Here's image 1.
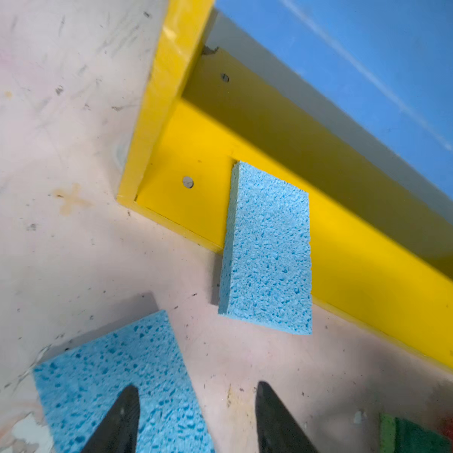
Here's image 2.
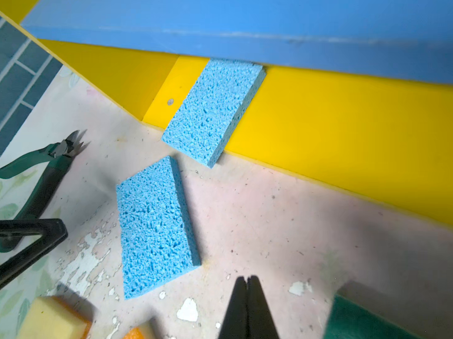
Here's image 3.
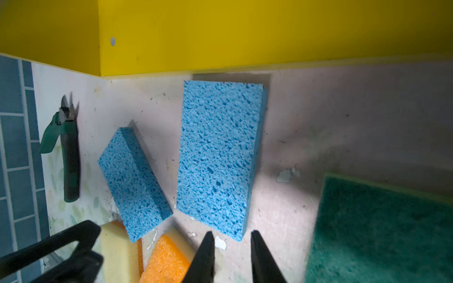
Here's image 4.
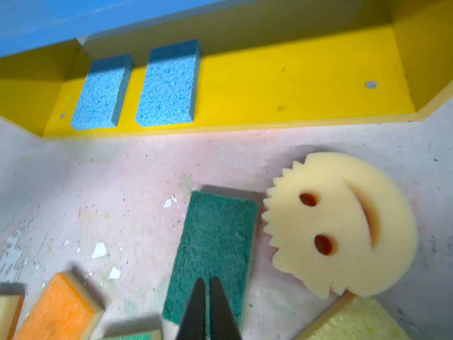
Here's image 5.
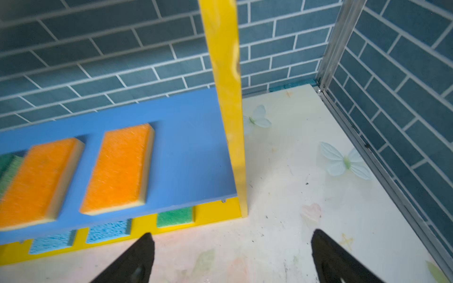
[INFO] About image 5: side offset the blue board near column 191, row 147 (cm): 5.6 left
